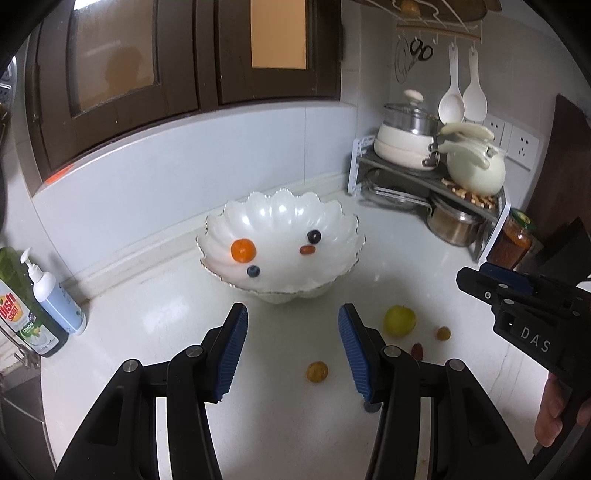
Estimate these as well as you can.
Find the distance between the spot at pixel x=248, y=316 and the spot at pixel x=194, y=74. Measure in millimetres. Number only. 469
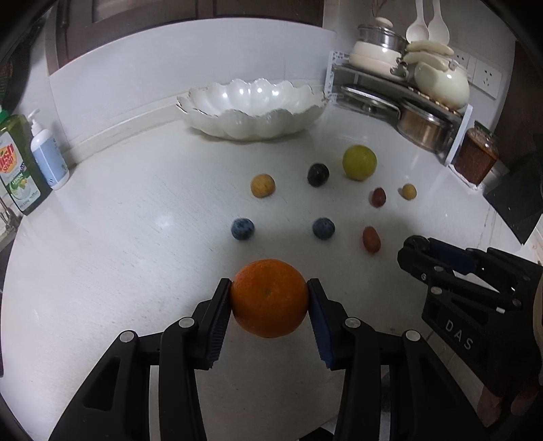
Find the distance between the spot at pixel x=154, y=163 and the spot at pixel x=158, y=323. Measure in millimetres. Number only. 255
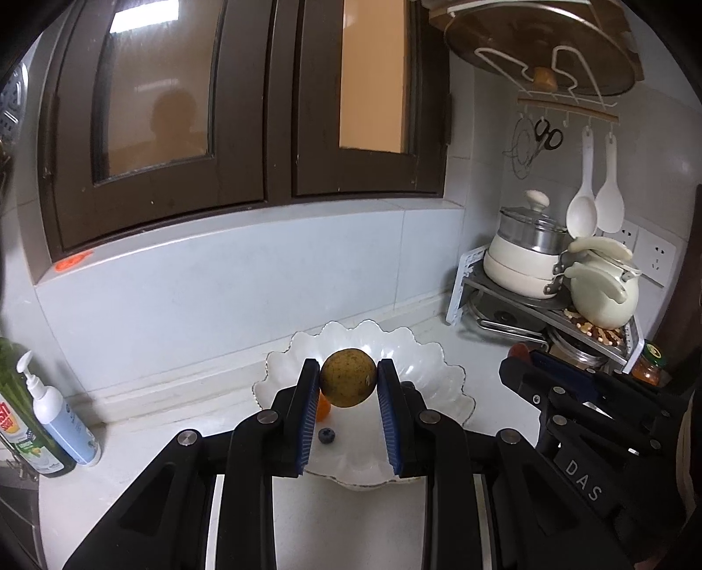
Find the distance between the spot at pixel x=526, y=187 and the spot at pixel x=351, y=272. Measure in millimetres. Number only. 417
